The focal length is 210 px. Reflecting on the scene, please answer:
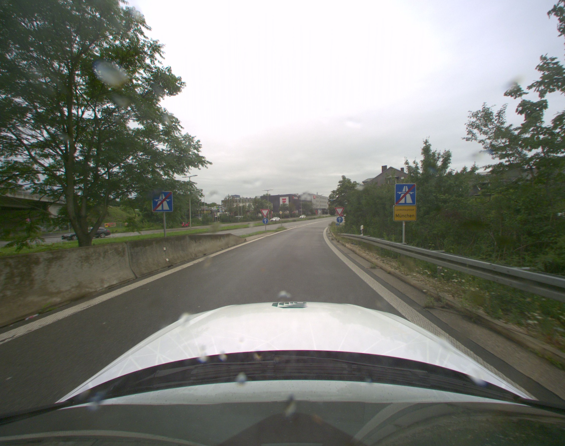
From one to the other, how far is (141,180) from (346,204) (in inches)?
767

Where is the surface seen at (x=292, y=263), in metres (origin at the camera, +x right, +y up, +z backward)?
(0.22, -1.50, -7.77)

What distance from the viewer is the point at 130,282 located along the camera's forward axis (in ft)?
17.7

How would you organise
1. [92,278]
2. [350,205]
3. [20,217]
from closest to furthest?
[92,278] < [20,217] < [350,205]

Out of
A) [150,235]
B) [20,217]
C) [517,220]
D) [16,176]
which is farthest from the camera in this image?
[150,235]

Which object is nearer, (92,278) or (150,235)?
(92,278)

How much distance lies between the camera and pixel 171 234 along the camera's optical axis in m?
26.4

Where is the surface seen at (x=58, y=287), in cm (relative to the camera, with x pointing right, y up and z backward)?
(-424, -120, -393)

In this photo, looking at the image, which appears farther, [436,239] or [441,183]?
[441,183]

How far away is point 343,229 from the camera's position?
19359 millimetres

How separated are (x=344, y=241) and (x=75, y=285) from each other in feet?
44.0

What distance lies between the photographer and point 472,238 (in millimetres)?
8335

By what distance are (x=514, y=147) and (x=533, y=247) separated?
2847mm

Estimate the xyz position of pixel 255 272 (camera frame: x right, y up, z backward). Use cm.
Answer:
(-94, -152, -644)

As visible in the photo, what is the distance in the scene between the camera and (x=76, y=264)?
14.1 feet

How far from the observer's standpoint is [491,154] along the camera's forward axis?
6205 millimetres

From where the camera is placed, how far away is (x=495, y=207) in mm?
6777

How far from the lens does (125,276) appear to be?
5.34m

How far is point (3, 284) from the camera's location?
3.23 metres

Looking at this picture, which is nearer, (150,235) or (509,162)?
(509,162)

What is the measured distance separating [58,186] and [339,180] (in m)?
22.1

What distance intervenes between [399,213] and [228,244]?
30.3 ft

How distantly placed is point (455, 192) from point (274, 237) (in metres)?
13.7
